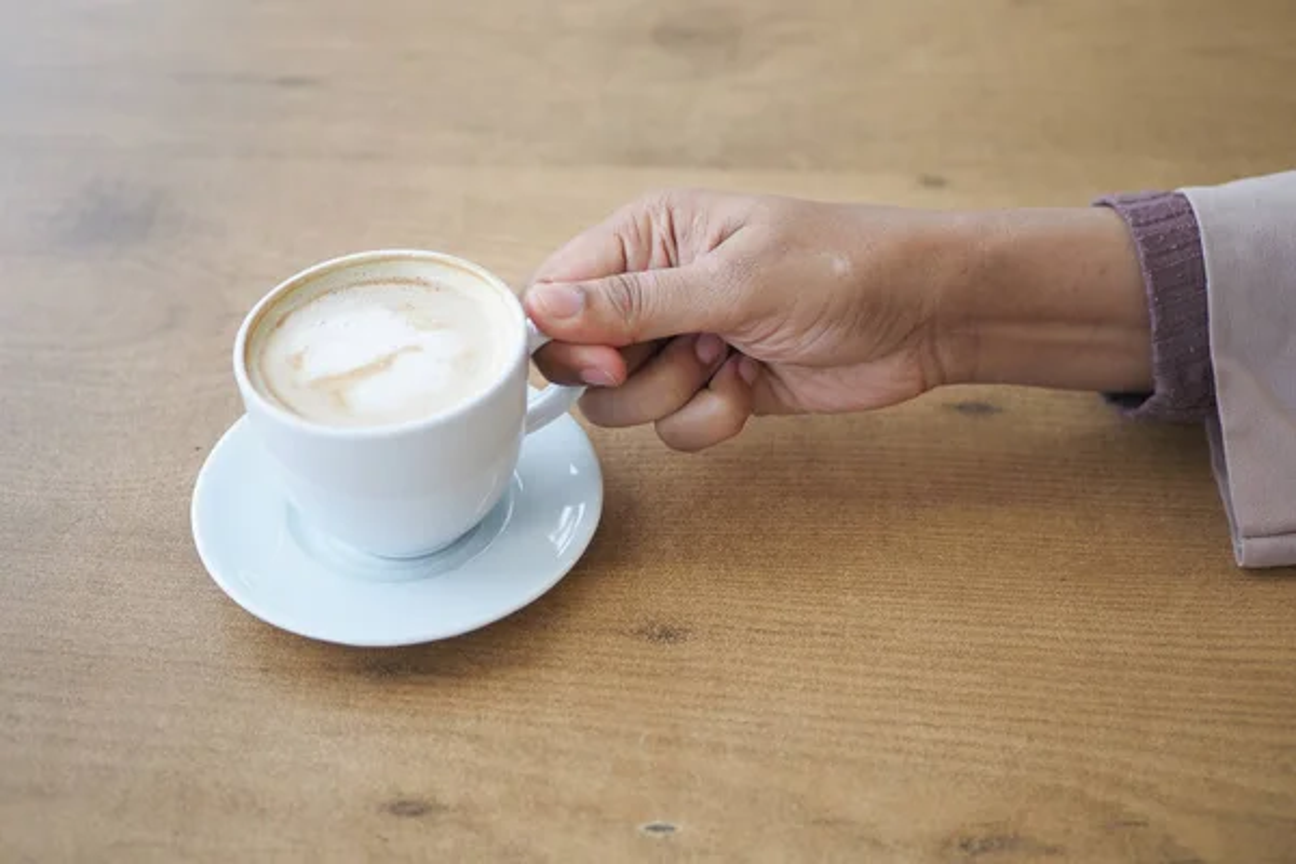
<question>Next, the distance between the cup rim located at (383, 428) and the coffee located at (379, 348). In m, please.</question>
<answer>approximately 0.055 metres</answer>
<question>Distance, the white coffee cup located at (411, 454) to the ribbed cuff located at (1169, 307)? In m, please.</question>
<answer>approximately 0.278 metres</answer>
<question>How far does the coffee located at (379, 348) lie from the point of view of this shot? In m, please.</question>
<answer>approximately 0.683 metres</answer>
<question>What is the distance between the spot at (1068, 575) and the white saucer located at (387, 586), measured point to point? In m, please.</question>
<answer>approximately 0.233 metres</answer>
